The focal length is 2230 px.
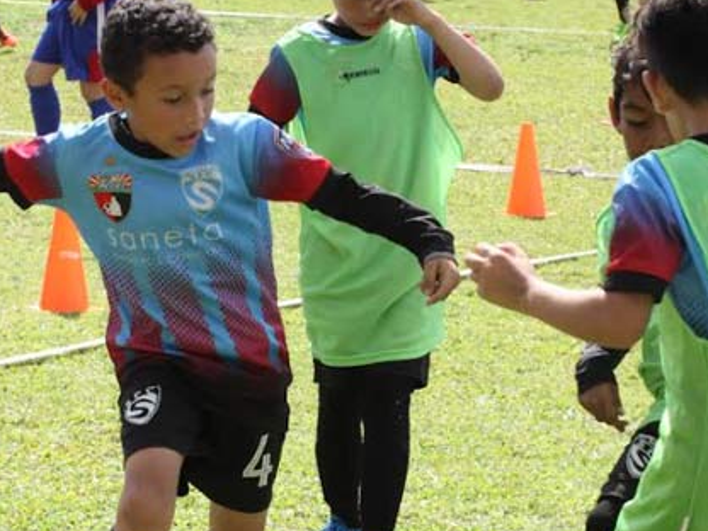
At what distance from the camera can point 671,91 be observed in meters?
3.93

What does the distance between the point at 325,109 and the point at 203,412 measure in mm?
1239

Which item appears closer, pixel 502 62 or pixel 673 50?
pixel 673 50

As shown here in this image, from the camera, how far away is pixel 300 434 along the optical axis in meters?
7.29

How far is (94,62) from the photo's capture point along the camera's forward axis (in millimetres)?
11995

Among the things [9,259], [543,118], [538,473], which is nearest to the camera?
[538,473]

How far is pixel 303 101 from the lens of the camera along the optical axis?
5784 millimetres

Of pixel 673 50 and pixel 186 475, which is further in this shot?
pixel 186 475

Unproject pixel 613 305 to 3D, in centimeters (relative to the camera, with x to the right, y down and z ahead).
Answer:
(43, 7, 375)

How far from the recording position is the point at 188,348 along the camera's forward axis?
15.7ft

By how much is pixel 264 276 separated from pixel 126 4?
2.18ft

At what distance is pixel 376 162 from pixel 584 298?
2.09 metres

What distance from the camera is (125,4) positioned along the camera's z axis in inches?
187

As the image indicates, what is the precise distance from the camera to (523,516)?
6.46 m

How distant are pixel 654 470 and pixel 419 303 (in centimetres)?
188

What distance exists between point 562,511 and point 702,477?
263 centimetres

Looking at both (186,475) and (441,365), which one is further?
(441,365)

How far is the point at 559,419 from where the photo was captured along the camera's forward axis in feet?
24.5

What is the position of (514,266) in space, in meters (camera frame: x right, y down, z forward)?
(0.27, 0.00, 3.73)

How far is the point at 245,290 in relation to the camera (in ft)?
15.8

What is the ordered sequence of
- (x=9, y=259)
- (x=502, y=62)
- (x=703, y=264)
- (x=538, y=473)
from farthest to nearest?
(x=502, y=62)
(x=9, y=259)
(x=538, y=473)
(x=703, y=264)

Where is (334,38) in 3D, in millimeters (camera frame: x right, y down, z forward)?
(-51, -594, 5820)

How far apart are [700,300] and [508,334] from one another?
492 cm
